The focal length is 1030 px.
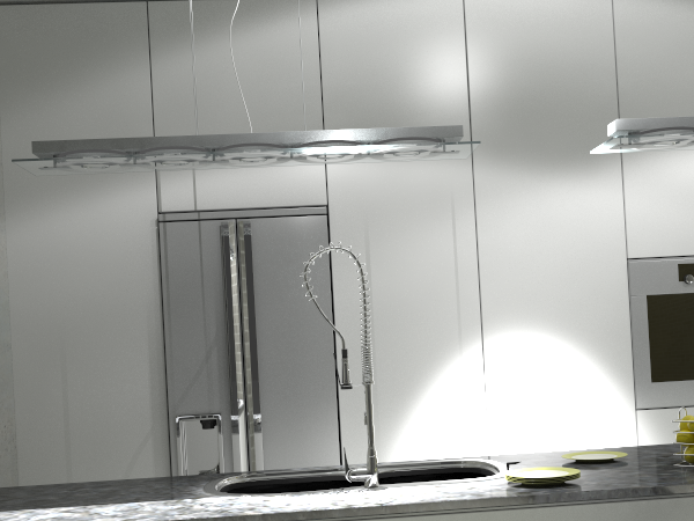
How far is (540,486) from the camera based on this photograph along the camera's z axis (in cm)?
285

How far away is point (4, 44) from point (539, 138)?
95.9 inches

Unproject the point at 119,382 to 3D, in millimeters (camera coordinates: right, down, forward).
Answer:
(-1008, 544, 4582)

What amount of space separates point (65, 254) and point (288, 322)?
40.6 inches

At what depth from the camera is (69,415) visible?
456 cm

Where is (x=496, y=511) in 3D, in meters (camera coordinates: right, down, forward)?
(0.40, 0.68, 2.72)

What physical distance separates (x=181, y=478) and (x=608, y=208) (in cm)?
238

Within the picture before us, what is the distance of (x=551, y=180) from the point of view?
473 centimetres

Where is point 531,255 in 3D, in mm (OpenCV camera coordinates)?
(849, -24, 4697)

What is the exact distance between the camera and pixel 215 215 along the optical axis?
15.1 ft

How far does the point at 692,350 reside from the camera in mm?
4692

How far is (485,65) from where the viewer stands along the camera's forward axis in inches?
187

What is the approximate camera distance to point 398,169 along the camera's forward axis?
470cm

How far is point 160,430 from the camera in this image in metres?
4.57

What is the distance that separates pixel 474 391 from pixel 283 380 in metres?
0.87

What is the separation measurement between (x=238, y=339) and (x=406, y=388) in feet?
2.58

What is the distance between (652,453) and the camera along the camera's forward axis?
3424 mm

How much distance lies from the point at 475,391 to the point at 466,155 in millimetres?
1443
